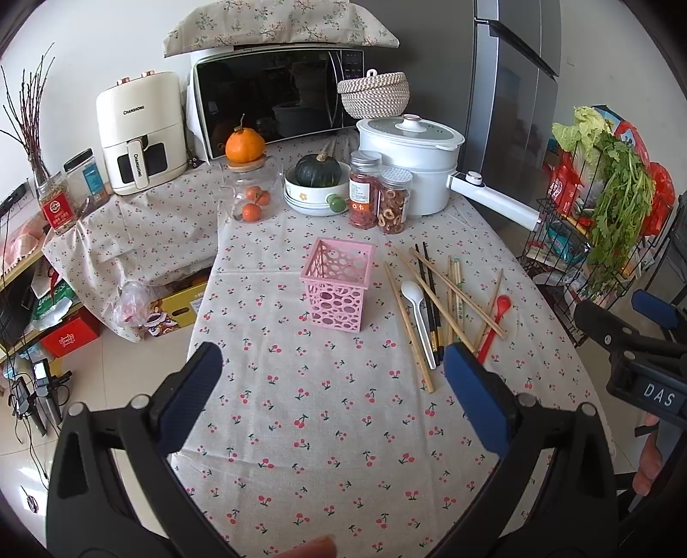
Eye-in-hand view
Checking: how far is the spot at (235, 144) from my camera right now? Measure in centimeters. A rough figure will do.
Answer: 44cm.
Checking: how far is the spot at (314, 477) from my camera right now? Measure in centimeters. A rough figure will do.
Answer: 21cm.
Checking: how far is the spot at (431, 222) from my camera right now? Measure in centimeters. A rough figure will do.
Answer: 53cm.
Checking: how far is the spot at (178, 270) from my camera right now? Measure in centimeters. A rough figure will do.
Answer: 63cm.
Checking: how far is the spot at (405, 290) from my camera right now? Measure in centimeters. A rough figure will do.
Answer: 39cm.
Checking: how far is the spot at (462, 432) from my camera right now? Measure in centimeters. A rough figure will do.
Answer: 23cm.
